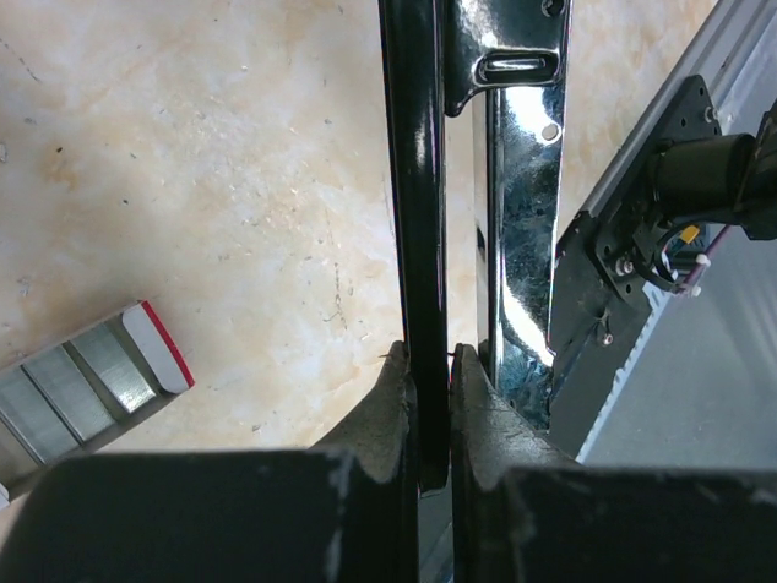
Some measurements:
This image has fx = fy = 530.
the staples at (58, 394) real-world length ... 3.4 centimeters
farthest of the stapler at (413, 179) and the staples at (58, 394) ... The staples
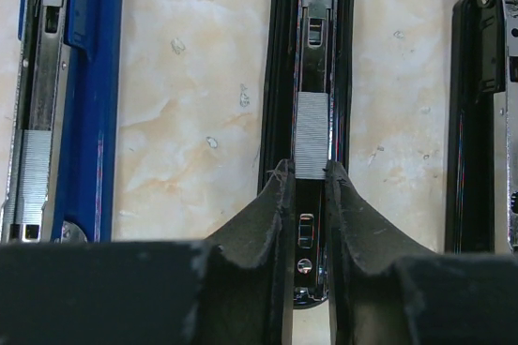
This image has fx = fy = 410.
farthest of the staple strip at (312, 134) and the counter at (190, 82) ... The counter
